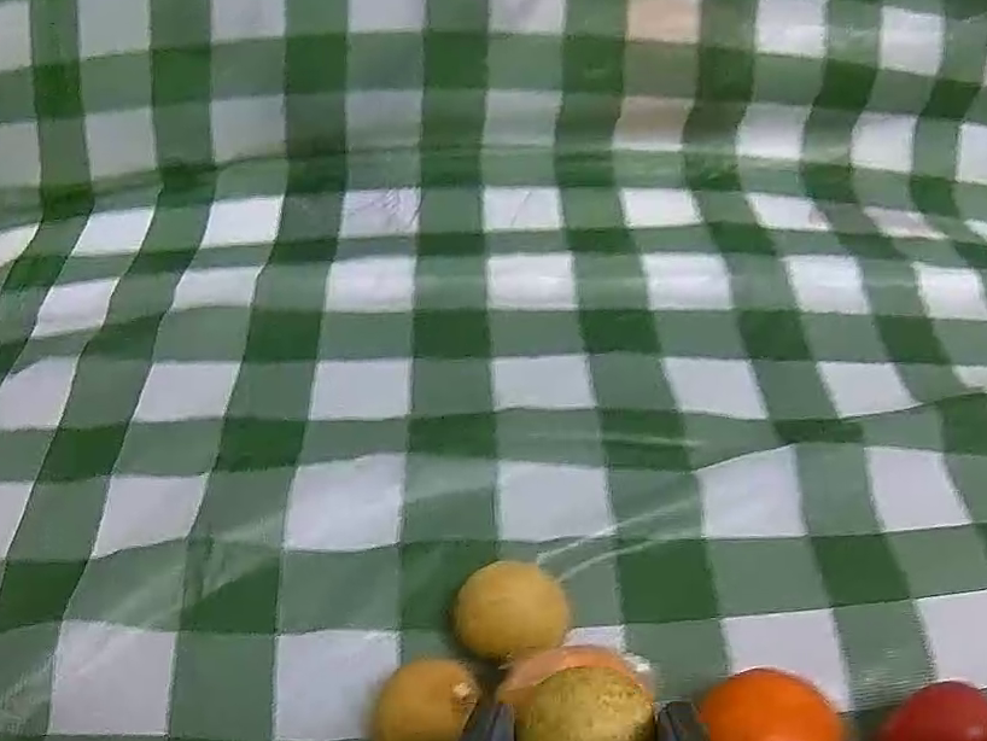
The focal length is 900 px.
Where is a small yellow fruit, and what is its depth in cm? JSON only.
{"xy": [509, 612], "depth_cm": 22.0}
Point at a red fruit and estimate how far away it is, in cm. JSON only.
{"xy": [946, 731], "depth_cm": 20.8}
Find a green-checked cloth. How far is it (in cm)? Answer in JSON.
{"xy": [899, 192], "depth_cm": 42.2}
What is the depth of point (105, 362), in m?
0.284
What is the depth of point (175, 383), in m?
0.282
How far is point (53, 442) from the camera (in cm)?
25.5
